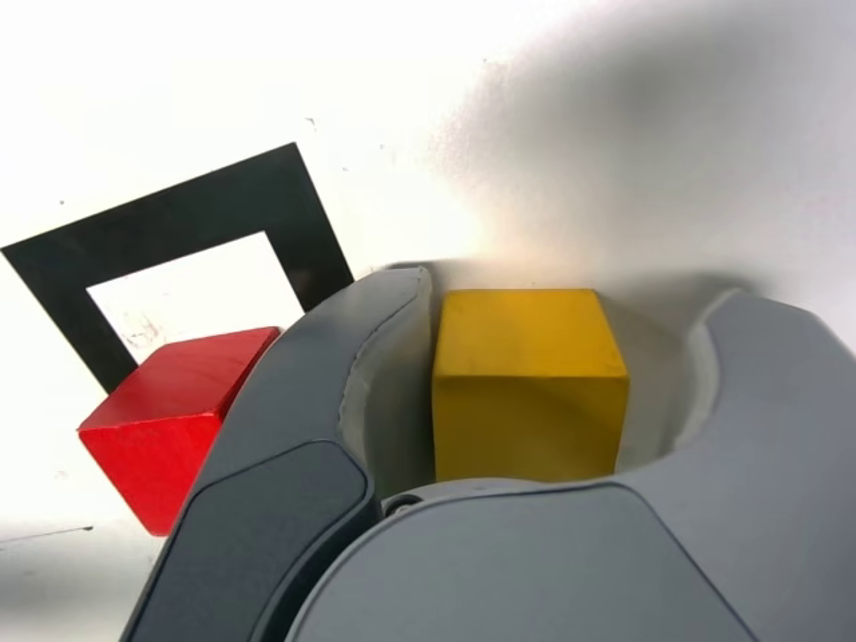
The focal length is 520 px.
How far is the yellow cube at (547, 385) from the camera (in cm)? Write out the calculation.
True span ≈ 3.9 cm
Opposite edges: (432, 385), (629, 385)
Apparent span = 629 - 432 = 197 px
Depth = focal length · true span / apparent span = 520 · 3.9 / 197 = 10.3 cm
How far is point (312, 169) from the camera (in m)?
0.129
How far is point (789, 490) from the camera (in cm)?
5.9
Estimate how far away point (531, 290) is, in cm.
13.8
